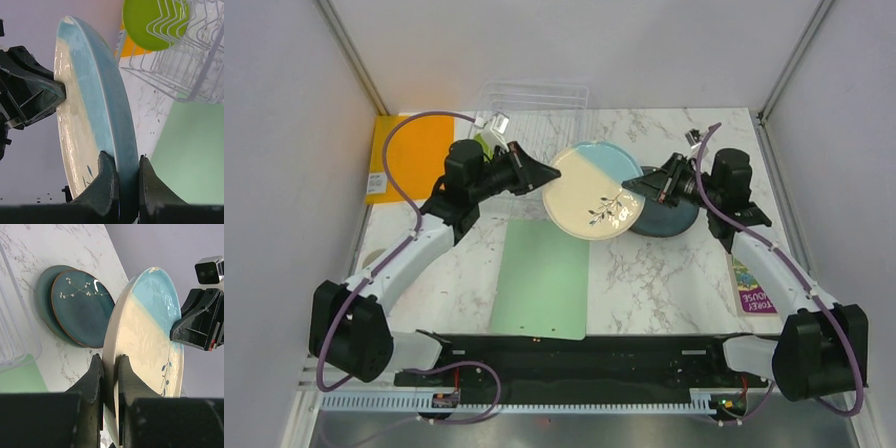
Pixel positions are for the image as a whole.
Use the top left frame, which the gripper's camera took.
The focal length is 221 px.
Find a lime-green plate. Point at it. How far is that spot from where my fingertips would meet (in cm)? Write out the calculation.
Where the fingertips would meet: at (132, 160), depth ≈ 14.9 cm
Lime-green plate: at (147, 20), depth ≈ 48.2 cm
Ahead = object depth − fingertip depth = 48.2 − 14.9 = 33.3 cm
Right of the fingertips ≈ 3.0 cm
Down from the fingertips ≈ -26.1 cm
Straight-line distance = √(ahead² + right² + down²) = √(33.3² + 3.0² + (-26.1)²) = 42.4 cm
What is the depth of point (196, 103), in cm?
44.2
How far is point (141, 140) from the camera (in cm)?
59.2
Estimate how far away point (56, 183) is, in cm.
90.7
